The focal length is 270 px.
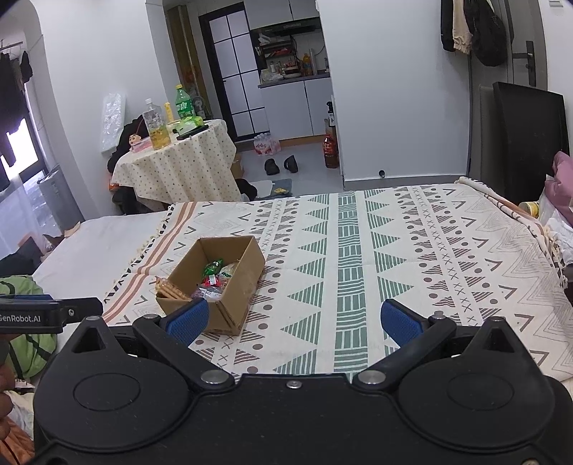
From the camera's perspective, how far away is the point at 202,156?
106.0cm

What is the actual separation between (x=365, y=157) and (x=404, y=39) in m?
0.862

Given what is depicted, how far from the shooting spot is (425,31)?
1.119 meters

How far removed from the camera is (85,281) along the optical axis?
722 millimetres

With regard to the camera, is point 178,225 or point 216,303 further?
point 178,225

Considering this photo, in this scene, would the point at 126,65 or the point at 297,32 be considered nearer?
the point at 126,65

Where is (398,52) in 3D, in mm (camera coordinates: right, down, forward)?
(631, -1109, 1250)

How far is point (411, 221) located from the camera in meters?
0.664

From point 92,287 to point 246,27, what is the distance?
3.333 metres

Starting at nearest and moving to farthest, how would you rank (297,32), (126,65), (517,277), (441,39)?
1. (517,277)
2. (441,39)
3. (126,65)
4. (297,32)

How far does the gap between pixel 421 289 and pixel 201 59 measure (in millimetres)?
3708

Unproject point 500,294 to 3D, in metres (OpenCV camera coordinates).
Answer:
(0.406, 0.117, 0.401)

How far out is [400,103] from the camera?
1.452 m

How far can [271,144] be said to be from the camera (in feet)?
8.982

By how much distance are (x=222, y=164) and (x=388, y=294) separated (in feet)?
3.137

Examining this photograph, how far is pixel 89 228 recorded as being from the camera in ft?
3.572

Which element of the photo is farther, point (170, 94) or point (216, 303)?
point (170, 94)

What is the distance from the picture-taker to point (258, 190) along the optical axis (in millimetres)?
2107

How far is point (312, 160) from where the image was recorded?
95.92 inches

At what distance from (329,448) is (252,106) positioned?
366.0 centimetres

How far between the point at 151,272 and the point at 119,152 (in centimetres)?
126.7

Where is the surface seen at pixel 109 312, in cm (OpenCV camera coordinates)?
(-49.6, 20.8, 57.0)

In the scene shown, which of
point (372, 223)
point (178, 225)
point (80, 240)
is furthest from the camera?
point (80, 240)
